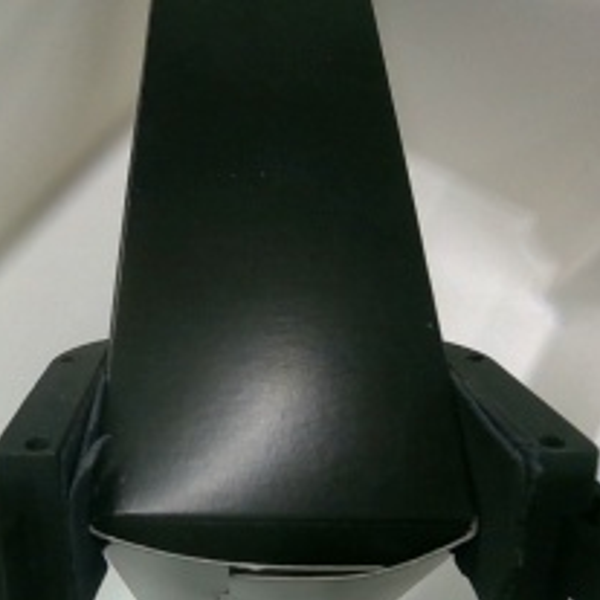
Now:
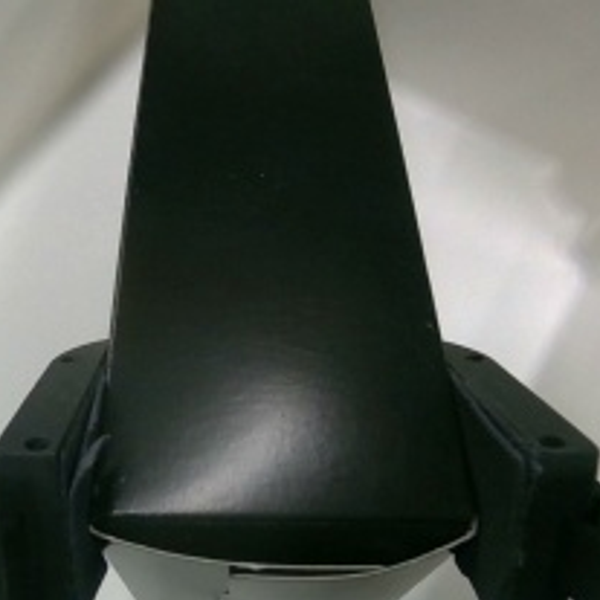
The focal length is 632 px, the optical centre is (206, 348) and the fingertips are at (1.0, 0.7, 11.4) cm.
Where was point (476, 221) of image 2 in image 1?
[461, 266]
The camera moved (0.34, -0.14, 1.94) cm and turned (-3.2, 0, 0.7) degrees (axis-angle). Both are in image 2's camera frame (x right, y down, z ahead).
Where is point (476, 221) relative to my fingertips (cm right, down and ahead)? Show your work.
Same point in image 1: (461, 266)
Lens distortion: small
Without the rotation = (461, 266) rotated by (3.2, 0, -0.7) degrees = (462, 227)
Parallax in x = 462 - 476 = -14 px
Pixels from centre = 462 - 206 = 256 px
Depth = (focal length × move right - pixels from centre × move ahead) / parallax = (632 × 0.34 - 256 × 1.94) / (-14) = (214.88 - 496.64) / (-14) = -281.76 / (-14) = 20.1 cm
Right of the camera = (x - centre x) × depth / focal length = (476 - 206) × 20.1 / 632 = 8.6 cm
Down from the camera = (y - centre y) × depth / focal length = (221 - 348) × 20.1 / 632 = -4.0 cm
Offset = (right, down, depth) - fingertips = (8.6, -4.0, 20.1) - (1.0, 0.7, 11.4) = (7.6, -4.7, 8.7) cm
Between the fingers? no
